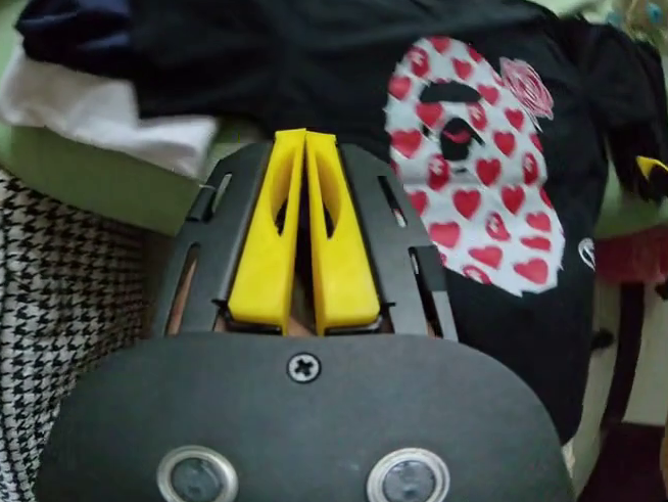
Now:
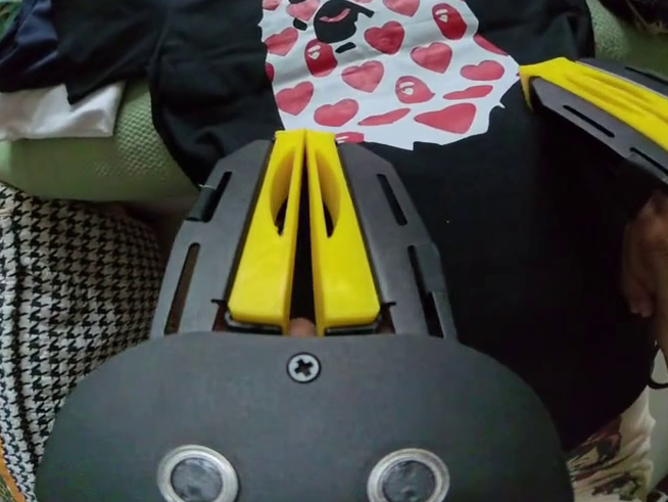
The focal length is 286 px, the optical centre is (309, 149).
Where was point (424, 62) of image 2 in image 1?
[507, 203]
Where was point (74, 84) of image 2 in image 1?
[147, 92]
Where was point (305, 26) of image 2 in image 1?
[429, 133]
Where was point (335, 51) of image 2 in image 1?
[451, 171]
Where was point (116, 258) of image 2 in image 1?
[107, 262]
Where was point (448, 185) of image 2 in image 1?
[535, 325]
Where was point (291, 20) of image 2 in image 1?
[418, 123]
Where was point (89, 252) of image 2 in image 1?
[81, 254]
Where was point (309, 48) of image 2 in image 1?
[432, 160]
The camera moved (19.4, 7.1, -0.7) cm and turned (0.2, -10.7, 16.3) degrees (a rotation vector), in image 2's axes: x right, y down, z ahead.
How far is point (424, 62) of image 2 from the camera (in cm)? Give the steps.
Same point in image 1: (507, 203)
Lens distortion: too large to triangulate
Estimated depth ≈ 25.6 cm
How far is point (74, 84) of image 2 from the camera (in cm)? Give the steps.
Same point in image 1: (147, 92)
Lens distortion: too large to triangulate
Estimated depth ≈ 31.0 cm
